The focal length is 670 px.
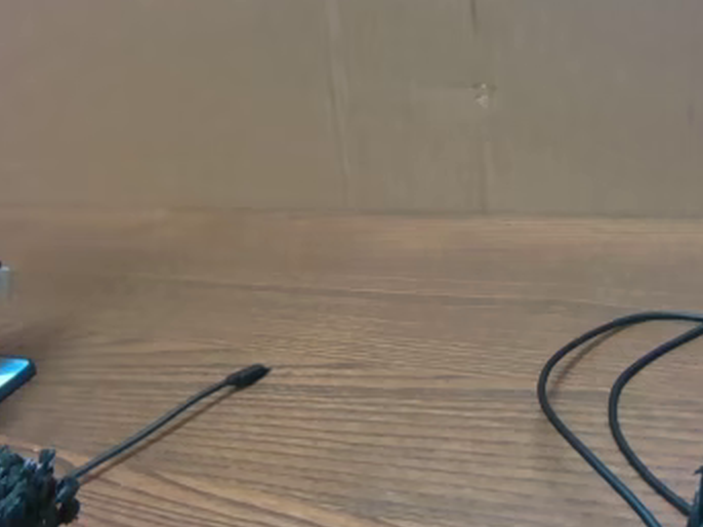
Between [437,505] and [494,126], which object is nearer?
[437,505]

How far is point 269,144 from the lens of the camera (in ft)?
2.34

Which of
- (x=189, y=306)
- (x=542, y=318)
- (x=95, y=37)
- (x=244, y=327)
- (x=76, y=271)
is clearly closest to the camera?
(x=542, y=318)

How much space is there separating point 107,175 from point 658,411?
68.1 cm

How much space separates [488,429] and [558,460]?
43 mm

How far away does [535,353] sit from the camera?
1.425ft

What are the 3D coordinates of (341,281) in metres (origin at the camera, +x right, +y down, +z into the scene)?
(-0.008, 0.015, 0.566)

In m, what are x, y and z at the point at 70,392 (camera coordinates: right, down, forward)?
(-0.196, 0.090, 0.476)

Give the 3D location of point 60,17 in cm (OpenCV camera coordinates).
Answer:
(-32.6, -27.6, 74.8)

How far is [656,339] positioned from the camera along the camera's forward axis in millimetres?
428

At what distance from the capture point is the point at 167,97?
0.74 meters

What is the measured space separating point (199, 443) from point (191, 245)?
315 mm

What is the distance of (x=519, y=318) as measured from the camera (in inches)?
18.60

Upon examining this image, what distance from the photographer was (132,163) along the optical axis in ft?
2.62

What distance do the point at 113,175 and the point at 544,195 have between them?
0.51 meters

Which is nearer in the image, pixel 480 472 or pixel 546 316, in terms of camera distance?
pixel 480 472

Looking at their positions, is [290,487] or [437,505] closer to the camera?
[437,505]

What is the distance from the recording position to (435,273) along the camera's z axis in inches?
21.74

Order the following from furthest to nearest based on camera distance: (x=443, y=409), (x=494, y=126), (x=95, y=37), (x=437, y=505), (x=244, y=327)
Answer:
(x=95, y=37) → (x=494, y=126) → (x=244, y=327) → (x=443, y=409) → (x=437, y=505)

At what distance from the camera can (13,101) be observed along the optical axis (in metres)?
0.83

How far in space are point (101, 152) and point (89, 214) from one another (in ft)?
0.25

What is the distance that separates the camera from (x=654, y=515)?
1.008 feet

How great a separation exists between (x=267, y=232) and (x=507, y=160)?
25.2 centimetres
